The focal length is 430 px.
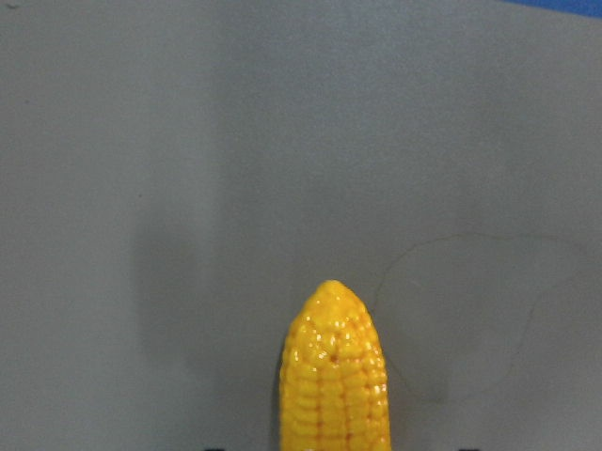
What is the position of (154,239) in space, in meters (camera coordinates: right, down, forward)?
(-0.059, 0.006, 0.174)

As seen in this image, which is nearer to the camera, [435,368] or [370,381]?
[370,381]

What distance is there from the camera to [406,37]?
0.542 feet

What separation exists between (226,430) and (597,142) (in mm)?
189

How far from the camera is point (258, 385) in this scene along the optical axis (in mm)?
179

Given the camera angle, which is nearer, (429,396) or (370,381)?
(370,381)

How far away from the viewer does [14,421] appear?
0.183 m

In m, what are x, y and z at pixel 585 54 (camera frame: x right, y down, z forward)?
(0.108, -0.065, 0.164)

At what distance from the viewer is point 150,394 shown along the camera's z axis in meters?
0.181

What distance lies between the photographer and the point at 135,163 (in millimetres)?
172

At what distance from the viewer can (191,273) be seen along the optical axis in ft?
0.576

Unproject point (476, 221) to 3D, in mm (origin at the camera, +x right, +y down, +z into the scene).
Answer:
(69, -1, 171)

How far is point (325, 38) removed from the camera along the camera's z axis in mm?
166

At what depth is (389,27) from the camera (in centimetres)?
16.5

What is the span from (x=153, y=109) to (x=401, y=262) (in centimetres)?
11.5

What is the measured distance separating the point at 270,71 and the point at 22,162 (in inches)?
4.14

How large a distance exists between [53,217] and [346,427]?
0.138m

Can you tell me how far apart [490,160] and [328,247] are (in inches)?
2.82

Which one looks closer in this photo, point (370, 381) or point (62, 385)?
point (370, 381)

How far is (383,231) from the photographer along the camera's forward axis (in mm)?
173

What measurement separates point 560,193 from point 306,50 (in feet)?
0.372
